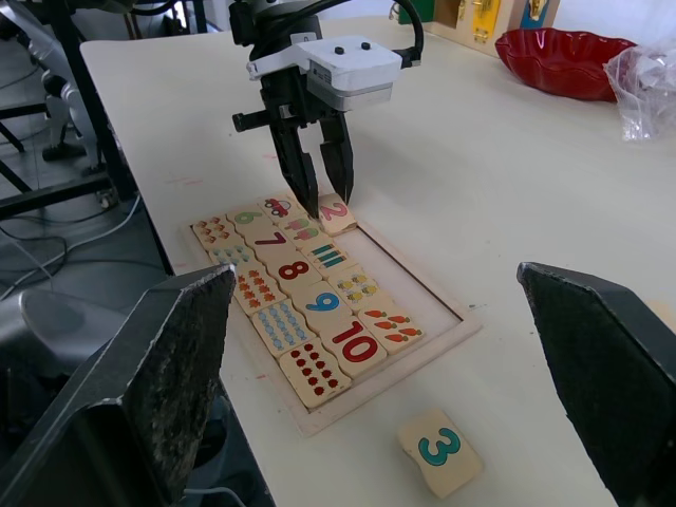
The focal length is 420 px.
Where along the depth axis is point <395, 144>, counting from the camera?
Estimated at 438mm.
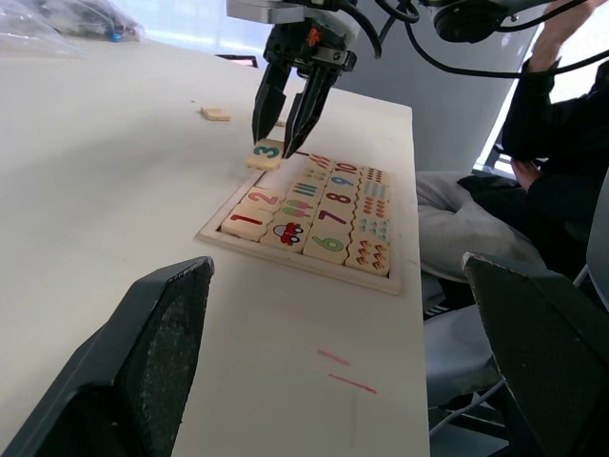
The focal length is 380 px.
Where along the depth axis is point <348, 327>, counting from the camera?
Estimated at 195mm.
